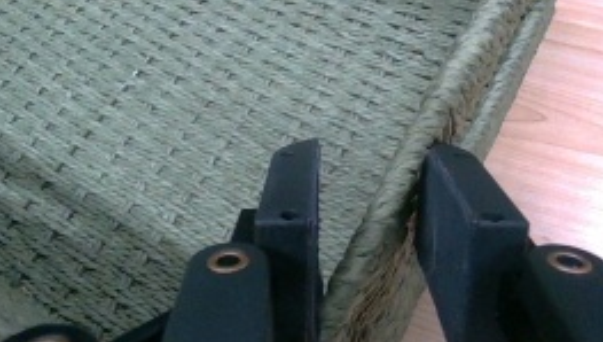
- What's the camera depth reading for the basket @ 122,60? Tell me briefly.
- Its depth is about 11.2 inches.
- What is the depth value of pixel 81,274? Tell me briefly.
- I'd say 8.6 inches.
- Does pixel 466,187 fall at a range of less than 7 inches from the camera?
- Yes
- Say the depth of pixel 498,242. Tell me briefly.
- Estimated at 2.9 inches.
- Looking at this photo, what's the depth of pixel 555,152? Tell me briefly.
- Pixel 555,152 sits about 8.4 inches away.
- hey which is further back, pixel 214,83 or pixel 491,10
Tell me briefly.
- Pixel 214,83, it's more distant.
